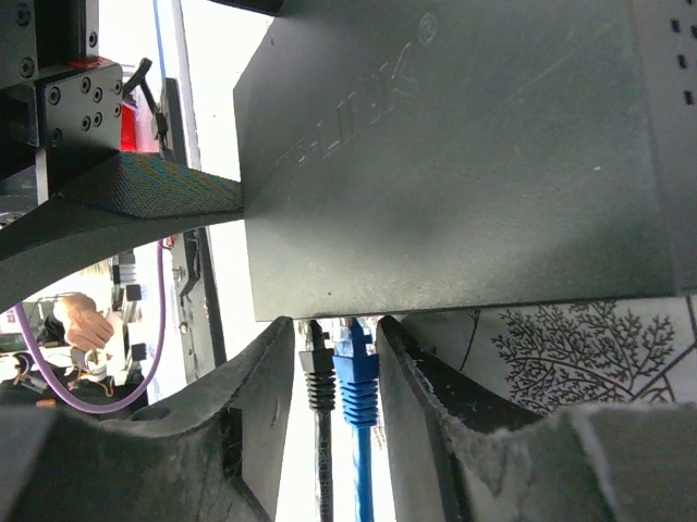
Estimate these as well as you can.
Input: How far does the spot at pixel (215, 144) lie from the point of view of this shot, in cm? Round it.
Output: 33 cm
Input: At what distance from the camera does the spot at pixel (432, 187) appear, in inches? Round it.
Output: 4 in
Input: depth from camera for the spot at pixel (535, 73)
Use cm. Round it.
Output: 7 cm
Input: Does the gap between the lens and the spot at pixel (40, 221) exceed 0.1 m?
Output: yes
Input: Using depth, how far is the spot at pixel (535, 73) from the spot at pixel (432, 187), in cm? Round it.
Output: 3 cm
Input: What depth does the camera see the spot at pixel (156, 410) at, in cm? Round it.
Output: 7 cm
